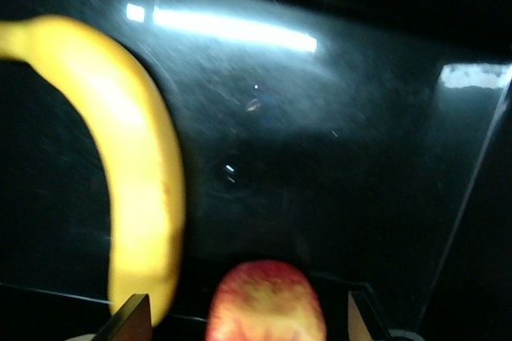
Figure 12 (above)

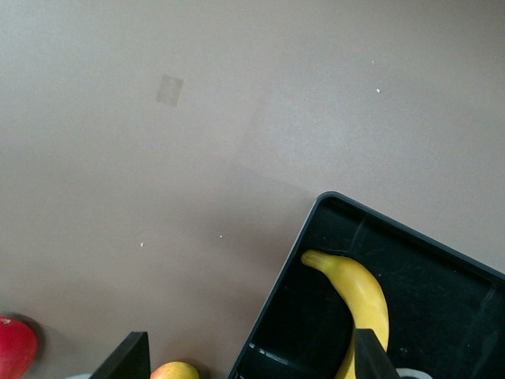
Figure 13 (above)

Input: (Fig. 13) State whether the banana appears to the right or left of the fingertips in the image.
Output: right
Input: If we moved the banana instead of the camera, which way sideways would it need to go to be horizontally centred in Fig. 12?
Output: right
